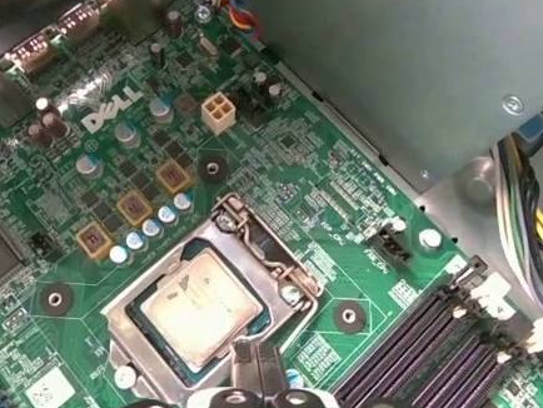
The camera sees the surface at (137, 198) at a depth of 18 centimeters.
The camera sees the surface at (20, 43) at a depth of 14 centimeters.
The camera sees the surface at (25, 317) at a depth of 17 centimeters.
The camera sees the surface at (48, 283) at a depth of 18 centimeters.
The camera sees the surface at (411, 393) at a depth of 18 centimeters.
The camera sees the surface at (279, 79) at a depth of 21 centimeters.
